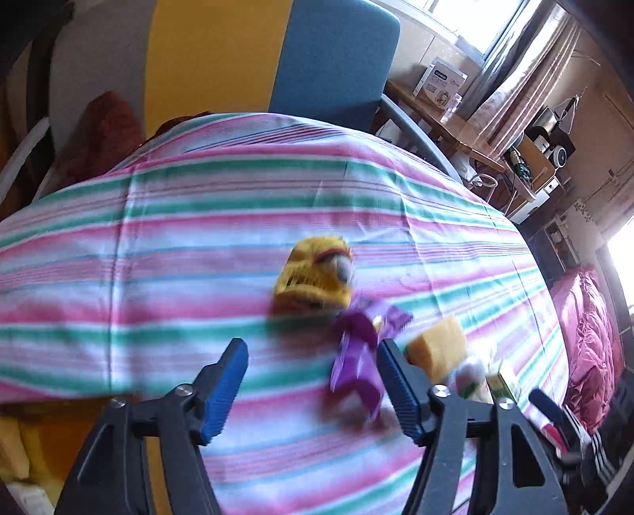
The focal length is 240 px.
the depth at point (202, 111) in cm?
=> about 52.7 centimetres
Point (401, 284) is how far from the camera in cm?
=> about 27.2 centimetres
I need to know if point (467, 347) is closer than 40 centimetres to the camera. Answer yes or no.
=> yes
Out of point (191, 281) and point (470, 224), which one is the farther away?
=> point (470, 224)
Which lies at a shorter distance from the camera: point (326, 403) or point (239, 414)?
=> point (239, 414)
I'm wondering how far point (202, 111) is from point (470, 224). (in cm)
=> about 73.6 centimetres
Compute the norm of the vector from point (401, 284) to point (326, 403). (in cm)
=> about 15.9 centimetres
